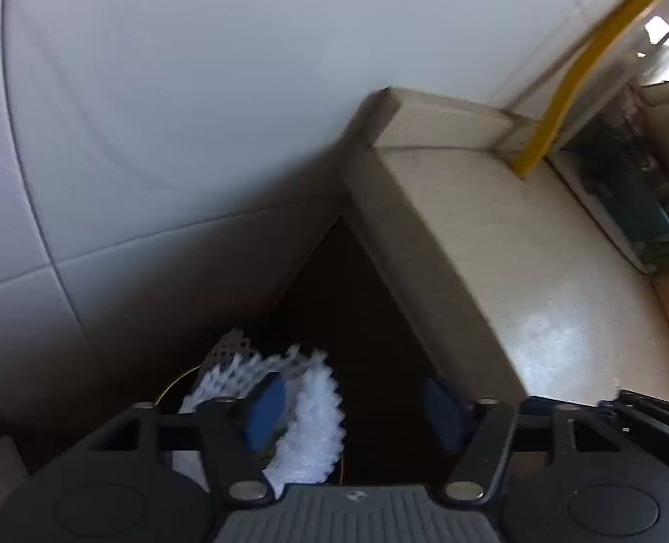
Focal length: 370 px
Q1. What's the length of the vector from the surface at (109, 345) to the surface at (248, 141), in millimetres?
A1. 230 mm

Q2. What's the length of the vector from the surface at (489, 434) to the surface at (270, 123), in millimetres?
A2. 171 mm

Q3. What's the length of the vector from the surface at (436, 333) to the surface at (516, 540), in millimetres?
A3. 199 mm

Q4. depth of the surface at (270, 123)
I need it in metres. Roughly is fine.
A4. 0.18 m

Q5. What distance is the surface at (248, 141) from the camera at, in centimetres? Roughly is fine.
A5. 18 cm

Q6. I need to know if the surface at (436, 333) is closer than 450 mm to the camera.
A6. yes

